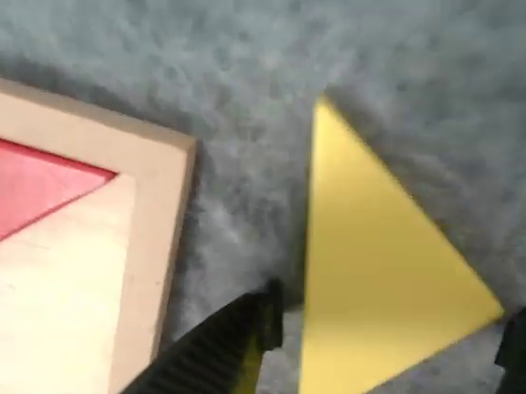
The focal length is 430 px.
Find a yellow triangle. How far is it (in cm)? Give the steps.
Pixel: (393, 294)
Edges: (307, 262), (473, 272)
Size in the image = sqrt((473 - 307)**2 + (272 - 262)**2) = 166 px
True size ~ 3.9 cm
Distance from the camera = focal length * true size / size in the image = 430 * 3.9 / 166 = 10.1 cm
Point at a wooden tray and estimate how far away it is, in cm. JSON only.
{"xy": [87, 270], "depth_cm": 10.9}
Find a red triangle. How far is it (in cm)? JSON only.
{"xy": [41, 182], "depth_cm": 9.0}
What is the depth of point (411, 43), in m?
0.087
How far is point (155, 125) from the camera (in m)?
0.093
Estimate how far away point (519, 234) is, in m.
0.104
